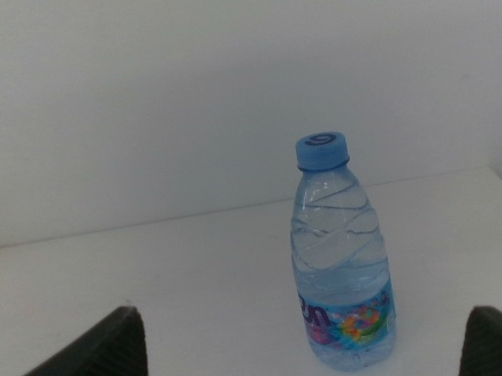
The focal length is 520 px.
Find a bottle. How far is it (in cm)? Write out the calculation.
Pixel: (339, 253)
Opposite edges: (292, 260), (382, 242)
Size in pixels = √((382 - 292)² + (260 - 242)²) = 92 px
Real size ≈ 6.1 cm
Depth = focal length × real size / size in pixels = 520 × 6.1 / 92 = 34.5 cm
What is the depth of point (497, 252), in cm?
46.9
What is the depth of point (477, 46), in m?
0.58
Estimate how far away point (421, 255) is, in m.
0.48
